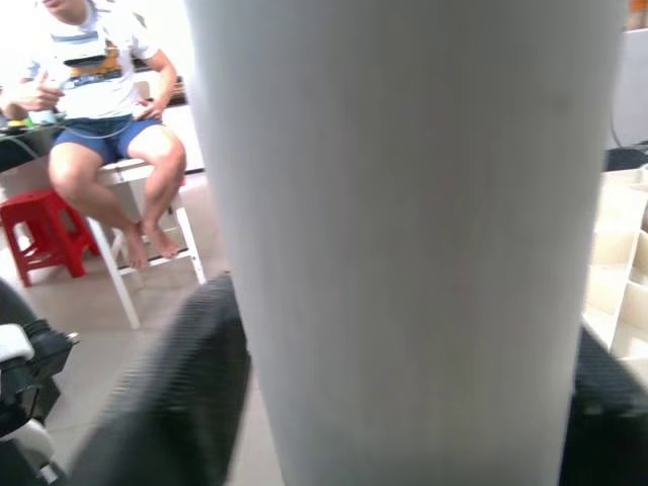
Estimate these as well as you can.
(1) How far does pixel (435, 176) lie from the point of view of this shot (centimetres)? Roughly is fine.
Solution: 5 centimetres.
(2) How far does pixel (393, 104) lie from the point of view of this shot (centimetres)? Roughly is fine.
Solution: 4 centimetres.
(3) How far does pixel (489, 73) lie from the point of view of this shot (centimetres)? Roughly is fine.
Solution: 4 centimetres.
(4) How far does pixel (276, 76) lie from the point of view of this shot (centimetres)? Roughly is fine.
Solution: 5 centimetres.
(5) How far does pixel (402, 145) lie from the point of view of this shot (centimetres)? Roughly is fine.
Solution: 5 centimetres.
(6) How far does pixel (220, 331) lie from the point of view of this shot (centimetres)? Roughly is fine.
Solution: 6 centimetres.
